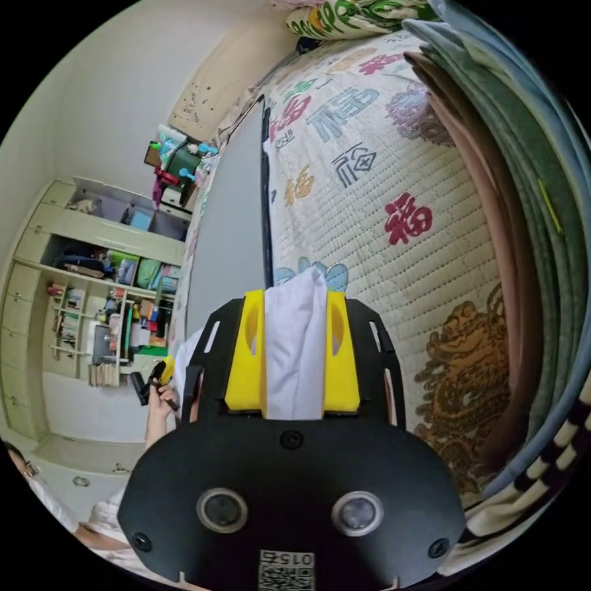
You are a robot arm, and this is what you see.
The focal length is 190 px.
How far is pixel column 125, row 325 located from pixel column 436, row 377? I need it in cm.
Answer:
339.2
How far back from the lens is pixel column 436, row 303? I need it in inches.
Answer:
6.0
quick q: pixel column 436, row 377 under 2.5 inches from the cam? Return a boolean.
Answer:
False
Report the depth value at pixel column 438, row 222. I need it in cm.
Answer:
15.7
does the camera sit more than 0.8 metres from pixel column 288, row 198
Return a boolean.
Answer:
False
